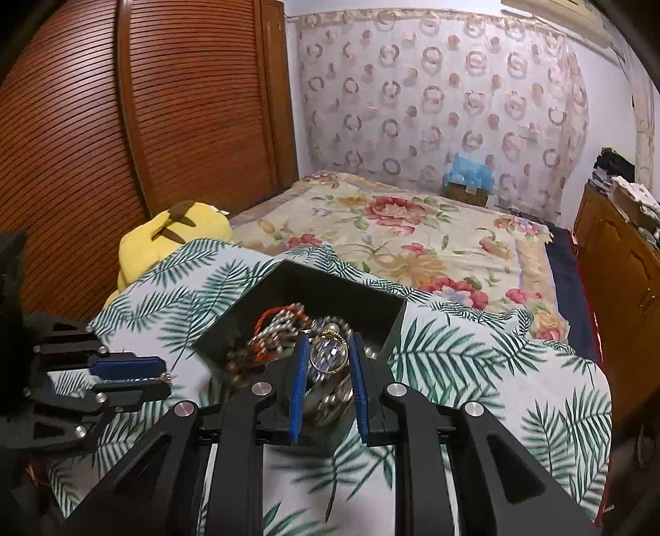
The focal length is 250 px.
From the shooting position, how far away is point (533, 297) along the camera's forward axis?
0.611 metres

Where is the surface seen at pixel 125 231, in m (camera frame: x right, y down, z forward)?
(-0.728, -0.166, 0.685)

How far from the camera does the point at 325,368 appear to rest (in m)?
0.185

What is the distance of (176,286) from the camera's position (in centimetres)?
32.5

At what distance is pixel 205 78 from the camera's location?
2.266 feet

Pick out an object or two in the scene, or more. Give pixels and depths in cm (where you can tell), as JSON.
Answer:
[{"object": "cloth-covered table", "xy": [495, 371], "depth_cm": 18.9}, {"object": "black box", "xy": [373, 305], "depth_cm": 21.5}, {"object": "gold ring", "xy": [329, 356]}]

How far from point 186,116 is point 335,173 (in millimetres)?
872

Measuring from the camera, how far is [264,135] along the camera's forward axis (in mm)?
1113

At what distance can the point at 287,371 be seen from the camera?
92 mm

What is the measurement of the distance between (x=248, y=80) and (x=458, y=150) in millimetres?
1484

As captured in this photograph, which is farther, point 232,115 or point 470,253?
point 232,115

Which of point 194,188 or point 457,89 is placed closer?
point 194,188

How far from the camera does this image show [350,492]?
0.132m

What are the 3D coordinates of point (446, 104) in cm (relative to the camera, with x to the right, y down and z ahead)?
(84.0, -124.4, 135.7)

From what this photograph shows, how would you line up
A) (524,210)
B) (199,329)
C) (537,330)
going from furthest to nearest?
(524,210) > (537,330) > (199,329)

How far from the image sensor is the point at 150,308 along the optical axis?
293mm

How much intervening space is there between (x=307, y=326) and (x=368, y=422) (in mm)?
169

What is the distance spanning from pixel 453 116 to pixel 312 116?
116.8cm
